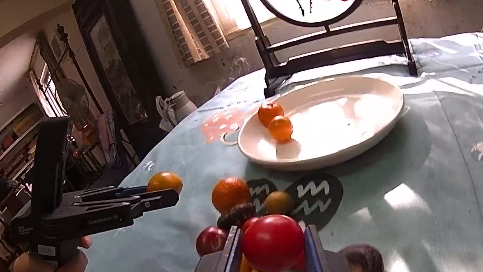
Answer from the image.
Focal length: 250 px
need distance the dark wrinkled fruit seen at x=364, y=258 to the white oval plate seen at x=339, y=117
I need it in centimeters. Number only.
25.9

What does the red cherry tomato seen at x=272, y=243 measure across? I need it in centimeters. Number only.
3.0

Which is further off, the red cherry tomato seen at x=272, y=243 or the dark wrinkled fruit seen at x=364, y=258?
dark wrinkled fruit

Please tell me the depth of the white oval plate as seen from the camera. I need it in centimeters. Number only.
37.9

